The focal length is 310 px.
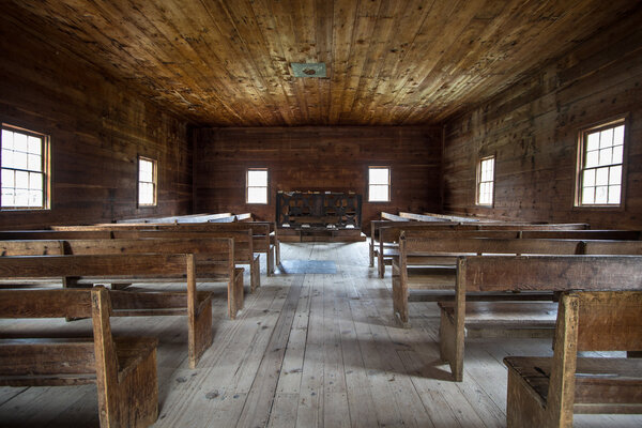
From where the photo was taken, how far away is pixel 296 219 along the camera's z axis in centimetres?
850

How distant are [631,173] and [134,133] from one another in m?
8.30

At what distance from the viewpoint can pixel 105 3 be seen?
11.7ft

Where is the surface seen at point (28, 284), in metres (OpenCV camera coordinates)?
(-2.40, 0.58, 2.52)

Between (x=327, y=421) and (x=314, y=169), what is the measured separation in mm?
8497

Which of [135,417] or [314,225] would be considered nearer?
[135,417]

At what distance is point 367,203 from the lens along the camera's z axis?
380 inches

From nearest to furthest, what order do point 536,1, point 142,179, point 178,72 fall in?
point 536,1, point 178,72, point 142,179

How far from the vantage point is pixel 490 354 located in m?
2.11

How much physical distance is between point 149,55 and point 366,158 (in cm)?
633

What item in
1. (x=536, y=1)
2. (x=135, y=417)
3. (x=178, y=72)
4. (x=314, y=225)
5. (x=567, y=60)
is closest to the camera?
(x=135, y=417)

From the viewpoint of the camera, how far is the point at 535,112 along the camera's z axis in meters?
5.34

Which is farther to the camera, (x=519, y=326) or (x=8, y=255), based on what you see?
(x=8, y=255)

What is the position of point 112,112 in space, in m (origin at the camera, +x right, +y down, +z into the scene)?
(-3.95, -1.92, 5.82)

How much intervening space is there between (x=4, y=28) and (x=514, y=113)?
26.0 ft

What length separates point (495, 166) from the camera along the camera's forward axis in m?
6.55

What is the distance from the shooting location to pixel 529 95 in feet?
18.1

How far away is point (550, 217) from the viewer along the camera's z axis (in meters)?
4.98

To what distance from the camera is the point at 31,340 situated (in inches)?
49.2

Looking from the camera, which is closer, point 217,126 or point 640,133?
point 640,133

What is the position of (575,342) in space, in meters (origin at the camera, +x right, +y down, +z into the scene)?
(0.75, 0.38, 0.90)

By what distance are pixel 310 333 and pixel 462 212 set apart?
689 cm

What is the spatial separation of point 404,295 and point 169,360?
1788 mm
